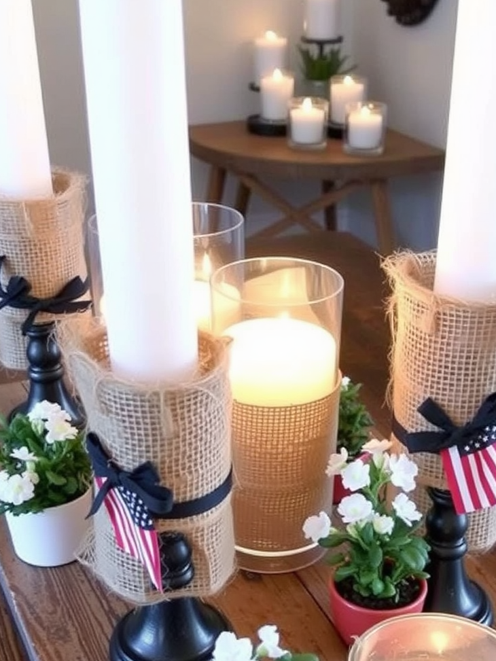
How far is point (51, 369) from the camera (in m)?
0.921
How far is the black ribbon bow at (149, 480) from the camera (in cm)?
58.2
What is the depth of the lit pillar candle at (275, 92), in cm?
245.9
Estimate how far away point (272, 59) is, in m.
2.578
